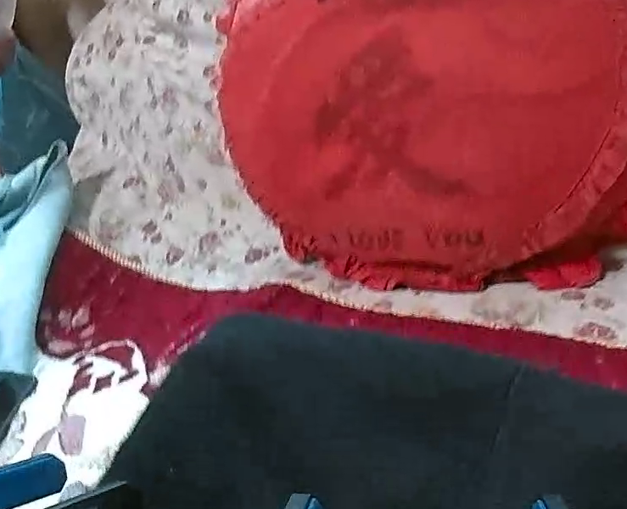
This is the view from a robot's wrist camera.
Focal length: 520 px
[request] How much is the distance from the spot at pixel (382,95) to the spot at pixel (131,360) in inches? Reply in plain English.
[reply] The distance from the spot at pixel (382,95) to the spot at pixel (131,360) is 11.1 in.
[request] Point to a red heart cushion.
[reply] (456,114)
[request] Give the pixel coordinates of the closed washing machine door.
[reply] I can't see the closed washing machine door here.
